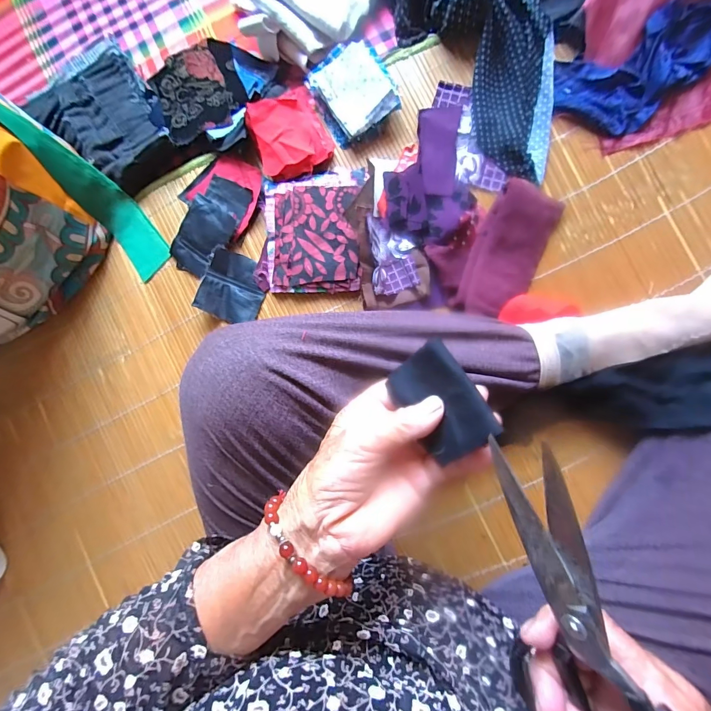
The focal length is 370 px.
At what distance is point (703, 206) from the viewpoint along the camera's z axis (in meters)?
0.384

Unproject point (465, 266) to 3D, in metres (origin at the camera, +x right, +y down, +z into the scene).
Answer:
(0.119, -0.096, 0.398)

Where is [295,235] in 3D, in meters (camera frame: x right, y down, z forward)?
(-0.064, -0.129, 0.400)

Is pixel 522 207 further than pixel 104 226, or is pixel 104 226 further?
pixel 104 226

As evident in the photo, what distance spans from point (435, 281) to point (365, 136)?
0.179 m

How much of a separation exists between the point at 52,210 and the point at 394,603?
486 mm

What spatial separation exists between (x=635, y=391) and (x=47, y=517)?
2.113ft

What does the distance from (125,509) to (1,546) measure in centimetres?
14.2

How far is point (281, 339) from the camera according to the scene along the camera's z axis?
274mm

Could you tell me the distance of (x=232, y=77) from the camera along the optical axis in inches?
16.45

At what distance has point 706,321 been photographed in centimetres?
32.7

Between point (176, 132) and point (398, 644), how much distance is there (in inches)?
20.79

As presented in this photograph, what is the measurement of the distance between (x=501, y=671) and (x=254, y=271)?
411 millimetres

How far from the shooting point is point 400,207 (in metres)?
0.392

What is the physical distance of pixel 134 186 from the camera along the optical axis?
1.391ft

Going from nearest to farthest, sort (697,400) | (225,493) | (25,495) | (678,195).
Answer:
1. (225,493)
2. (697,400)
3. (678,195)
4. (25,495)

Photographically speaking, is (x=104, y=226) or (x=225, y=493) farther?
(x=104, y=226)

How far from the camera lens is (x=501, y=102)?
392 millimetres

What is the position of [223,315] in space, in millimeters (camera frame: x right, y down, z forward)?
(-148, -45, 417)

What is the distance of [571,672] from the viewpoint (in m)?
0.212

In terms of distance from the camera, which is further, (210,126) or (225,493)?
(210,126)

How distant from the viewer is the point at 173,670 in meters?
0.198

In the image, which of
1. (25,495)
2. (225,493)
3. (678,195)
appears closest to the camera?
(225,493)
